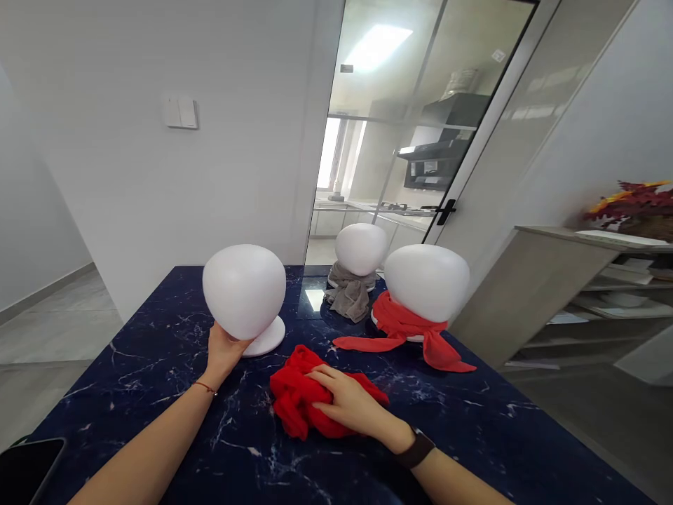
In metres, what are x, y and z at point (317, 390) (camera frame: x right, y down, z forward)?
(-0.031, 0.285, 0.341)

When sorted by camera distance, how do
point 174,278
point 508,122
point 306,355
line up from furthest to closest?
point 508,122 > point 174,278 > point 306,355

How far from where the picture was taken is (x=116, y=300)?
0.79 meters

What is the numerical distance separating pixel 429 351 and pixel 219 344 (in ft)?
1.41

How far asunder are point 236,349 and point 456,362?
444 millimetres

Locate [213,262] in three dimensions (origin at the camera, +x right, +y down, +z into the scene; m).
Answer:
(-0.218, 0.024, 0.351)

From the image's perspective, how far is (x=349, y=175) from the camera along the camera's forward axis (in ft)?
10.57

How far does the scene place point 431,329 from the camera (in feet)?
1.78

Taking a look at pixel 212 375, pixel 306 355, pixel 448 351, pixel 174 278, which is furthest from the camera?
pixel 174 278

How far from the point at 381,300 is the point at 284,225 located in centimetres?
51.3

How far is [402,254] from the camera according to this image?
54.8 centimetres

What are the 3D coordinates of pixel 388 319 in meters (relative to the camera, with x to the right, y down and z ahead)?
(0.119, 0.215, 0.575)

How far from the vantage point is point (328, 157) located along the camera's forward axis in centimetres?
339.3

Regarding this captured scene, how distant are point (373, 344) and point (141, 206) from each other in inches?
55.45

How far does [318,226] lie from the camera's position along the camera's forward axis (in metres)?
3.33

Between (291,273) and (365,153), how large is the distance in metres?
2.86

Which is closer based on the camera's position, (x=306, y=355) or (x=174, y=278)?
(x=306, y=355)

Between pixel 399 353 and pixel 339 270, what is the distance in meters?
0.33

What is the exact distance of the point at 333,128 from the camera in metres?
3.12

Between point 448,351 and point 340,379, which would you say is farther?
point 448,351

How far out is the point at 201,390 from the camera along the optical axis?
11.74 inches

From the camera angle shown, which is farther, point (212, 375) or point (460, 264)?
point (460, 264)

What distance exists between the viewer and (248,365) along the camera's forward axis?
40.6 cm
